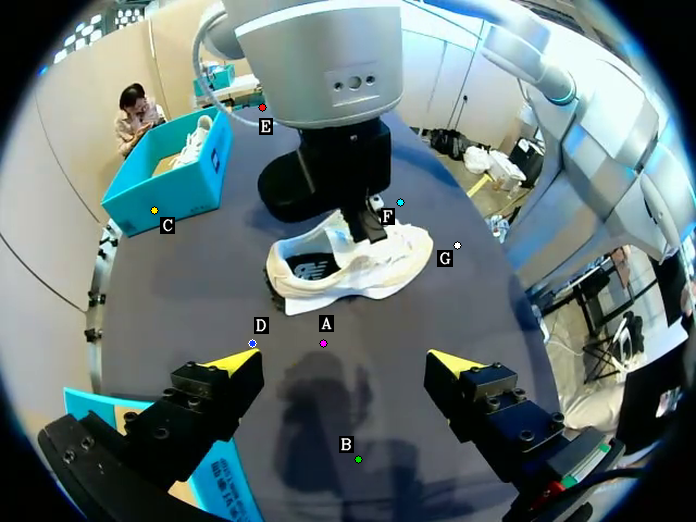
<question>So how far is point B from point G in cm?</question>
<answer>45</answer>
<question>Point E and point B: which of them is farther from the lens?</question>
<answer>point E</answer>
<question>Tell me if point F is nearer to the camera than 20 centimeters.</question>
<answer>no</answer>
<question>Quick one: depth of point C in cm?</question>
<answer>38</answer>
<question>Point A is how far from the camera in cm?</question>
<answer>34</answer>
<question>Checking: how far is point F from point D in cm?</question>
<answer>43</answer>
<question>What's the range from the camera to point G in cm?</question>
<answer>46</answer>
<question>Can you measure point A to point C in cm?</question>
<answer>48</answer>
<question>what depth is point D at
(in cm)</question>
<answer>33</answer>
